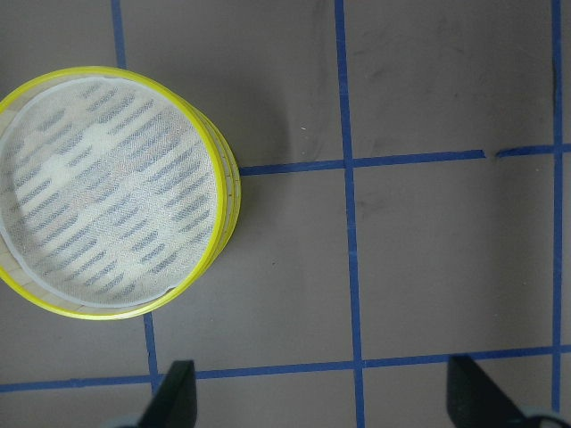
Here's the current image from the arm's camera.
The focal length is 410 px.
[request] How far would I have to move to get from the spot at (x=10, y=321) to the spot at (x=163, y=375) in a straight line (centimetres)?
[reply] 19.3 centimetres.
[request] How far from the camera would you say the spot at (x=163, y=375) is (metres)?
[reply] 0.499 metres.
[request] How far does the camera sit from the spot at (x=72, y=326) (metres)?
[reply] 0.491 metres.
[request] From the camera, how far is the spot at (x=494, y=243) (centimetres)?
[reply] 47.6 centimetres.
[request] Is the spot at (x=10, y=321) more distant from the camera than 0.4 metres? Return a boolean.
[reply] True
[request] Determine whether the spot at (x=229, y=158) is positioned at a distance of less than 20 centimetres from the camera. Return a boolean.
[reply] False
